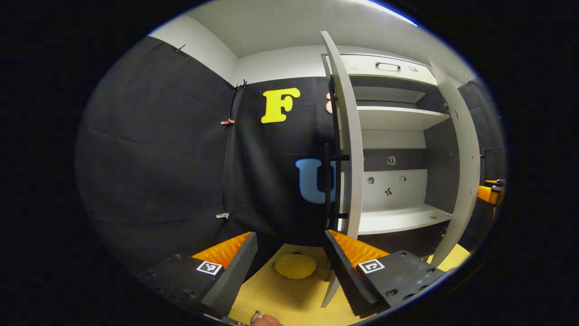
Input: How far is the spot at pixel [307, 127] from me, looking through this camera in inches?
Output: 37.0
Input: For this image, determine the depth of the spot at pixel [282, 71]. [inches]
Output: 40.7
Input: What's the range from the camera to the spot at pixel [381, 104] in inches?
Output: 23.6
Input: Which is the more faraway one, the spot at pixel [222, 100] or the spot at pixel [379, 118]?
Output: spot at pixel [222, 100]
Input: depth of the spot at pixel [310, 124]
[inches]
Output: 36.8
